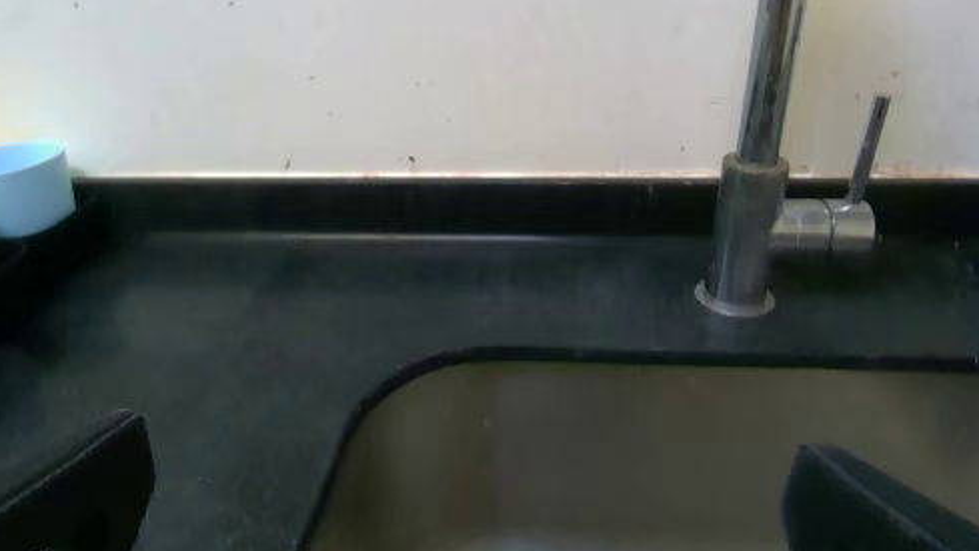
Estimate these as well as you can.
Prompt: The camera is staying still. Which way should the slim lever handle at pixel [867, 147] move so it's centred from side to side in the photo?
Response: Left.

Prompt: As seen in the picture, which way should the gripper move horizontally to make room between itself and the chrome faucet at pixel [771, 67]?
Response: Left.

